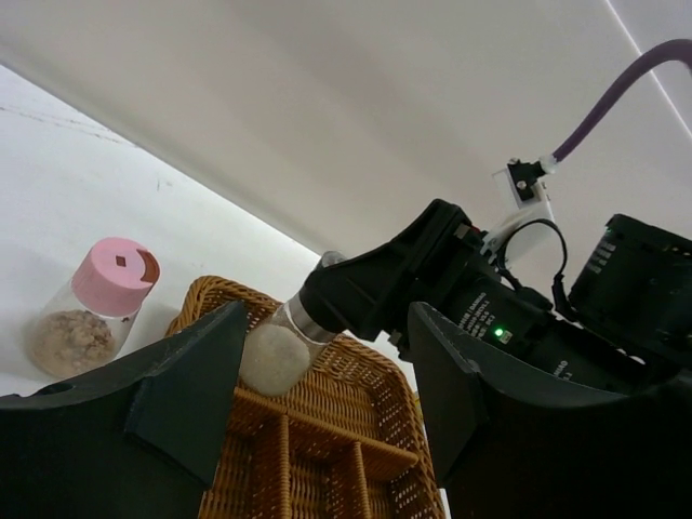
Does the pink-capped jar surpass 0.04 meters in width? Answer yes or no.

Yes

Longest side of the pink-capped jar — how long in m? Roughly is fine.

About 0.11 meters

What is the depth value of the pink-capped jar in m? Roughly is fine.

About 0.29 meters

